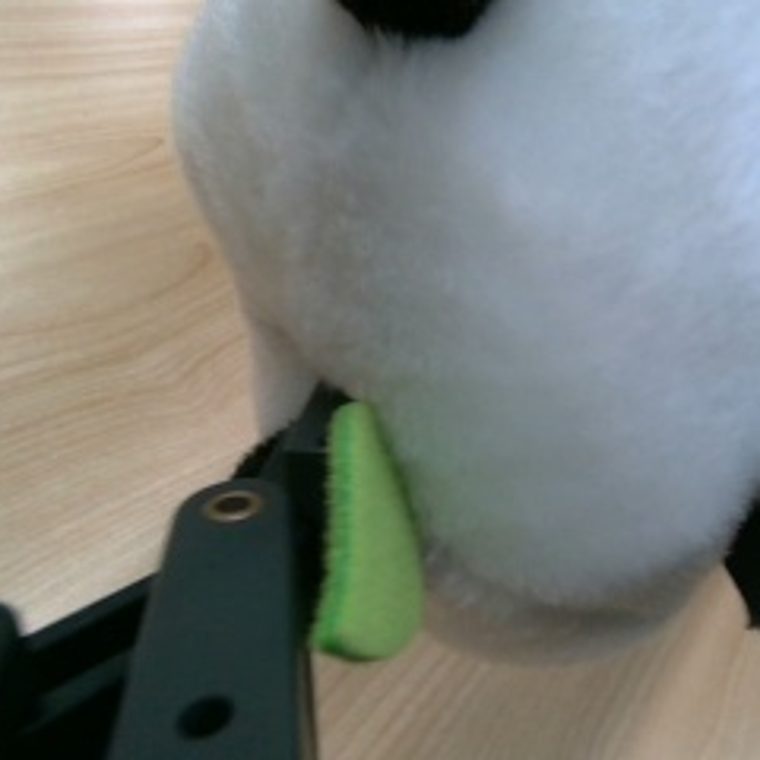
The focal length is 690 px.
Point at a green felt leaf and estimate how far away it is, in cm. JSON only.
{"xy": [368, 555], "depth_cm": 7.4}
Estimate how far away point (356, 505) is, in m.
0.076
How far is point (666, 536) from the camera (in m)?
0.081
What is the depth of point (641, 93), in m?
0.064
